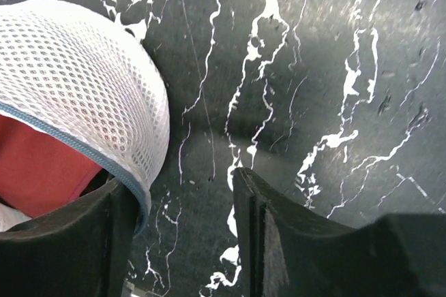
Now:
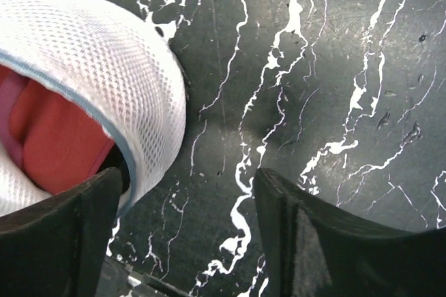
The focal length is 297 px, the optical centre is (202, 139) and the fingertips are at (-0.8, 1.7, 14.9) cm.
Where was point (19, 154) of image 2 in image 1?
out of view
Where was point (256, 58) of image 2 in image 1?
[234, 51]
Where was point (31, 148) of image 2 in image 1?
[1, 169]
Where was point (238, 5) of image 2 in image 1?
out of view
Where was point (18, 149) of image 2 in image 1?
out of view
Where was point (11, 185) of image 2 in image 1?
out of view
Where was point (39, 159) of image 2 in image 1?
[11, 180]
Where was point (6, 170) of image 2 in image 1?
out of view
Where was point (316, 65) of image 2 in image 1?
[301, 50]
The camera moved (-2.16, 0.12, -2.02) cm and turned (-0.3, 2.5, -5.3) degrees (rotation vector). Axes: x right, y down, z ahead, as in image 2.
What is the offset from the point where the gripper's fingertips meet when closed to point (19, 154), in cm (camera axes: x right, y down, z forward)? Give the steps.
Match in image 1: out of view, so can't triangulate
Depth by eye ≈ 21.8 cm
Right of the camera ≈ -13.6 cm
Down from the camera ≈ 1.2 cm
Offset = (right, down, depth) - fingertips = (-13.6, 1.2, 21.8) - (-0.8, 1.7, 14.9) = (-12.8, -0.5, 6.9) cm
Between the fingers? no
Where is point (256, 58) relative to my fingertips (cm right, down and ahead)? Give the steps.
Match in image 1: (234, 51)
Lens distortion: small
Corrected for the turn = (234, 51) rotated by (0.3, -2.5, 5.3) degrees = (229, 52)
Disparity in x = 229 - 256 = -27 px
Pixels from centre = 229 - 202 = 27 px
Depth = (focal length × move right - pixels from centre × move ahead) / disparity = (297 × (-2.16) - 27 × (-2.02)) / (-27) = (-641.52 - (-54.54)) / (-27) = -586.98 / (-27) = 21.7 cm
Right of the camera = (x - centre x) × depth / focal length = (256 - 202) × 21.7 / 297 = 3.9 cm
Down from the camera = (y - centre y) × depth / focal length = (58 - 139) × 21.7 / 297 = -5.9 cm
Offset = (right, down, depth) - fingertips = (3.9, -5.9, 21.7) - (-0.8, 1.7, 14.9) = (4.7, -7.6, 6.8) cm
Between the fingers? no
